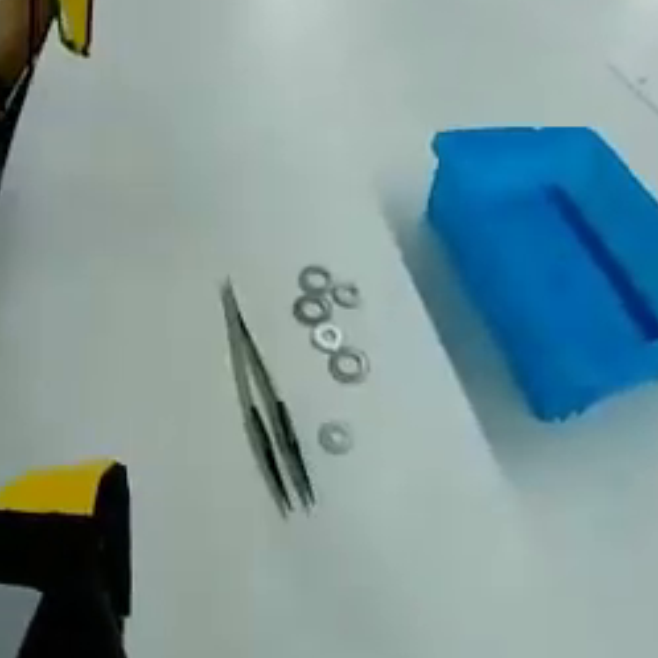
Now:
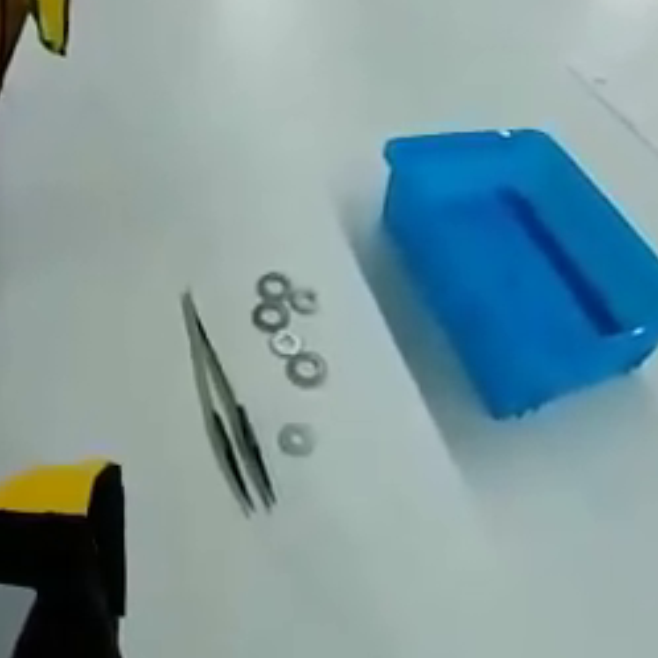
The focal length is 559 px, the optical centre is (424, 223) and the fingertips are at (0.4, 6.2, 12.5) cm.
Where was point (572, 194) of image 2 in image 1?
[618, 193]
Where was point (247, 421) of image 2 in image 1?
[287, 417]
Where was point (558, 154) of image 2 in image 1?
[606, 152]
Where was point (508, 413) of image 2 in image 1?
[553, 415]
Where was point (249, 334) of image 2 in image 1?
[290, 327]
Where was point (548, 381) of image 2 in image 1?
[592, 384]
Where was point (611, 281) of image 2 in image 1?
[657, 283]
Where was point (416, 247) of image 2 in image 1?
[461, 242]
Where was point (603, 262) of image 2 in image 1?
[649, 264]
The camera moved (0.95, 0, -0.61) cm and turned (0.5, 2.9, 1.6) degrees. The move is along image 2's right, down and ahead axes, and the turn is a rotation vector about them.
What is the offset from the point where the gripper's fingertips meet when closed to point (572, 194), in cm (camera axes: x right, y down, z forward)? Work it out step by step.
Match in image 1: (618, 193)
Lens distortion: too large to triangulate
Depth by eye ≈ 34.9 cm
Right of the camera ≈ 9.5 cm
Down from the camera ≈ -1.8 cm
From the fingertips = (right, down, depth) - fingertips = (9.5, -1.8, 34.9) - (0.4, 6.2, 12.5) = (9.1, -8.0, 22.4) cm
Would closing now pinch that exact spot? no
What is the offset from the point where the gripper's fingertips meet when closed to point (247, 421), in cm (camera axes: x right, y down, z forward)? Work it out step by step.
Match in image 1: (287, 417)
Lens distortion: too large to triangulate
Depth by eye ≈ 22.9 cm
Right of the camera ≈ -7.8 cm
Down from the camera ≈ 8.8 cm
From the fingertips = (right, down, depth) - fingertips = (-7.8, 8.8, 22.9) - (0.4, 6.2, 12.5) = (-8.2, 2.6, 10.4) cm
Would closing now pinch that exact spot? no
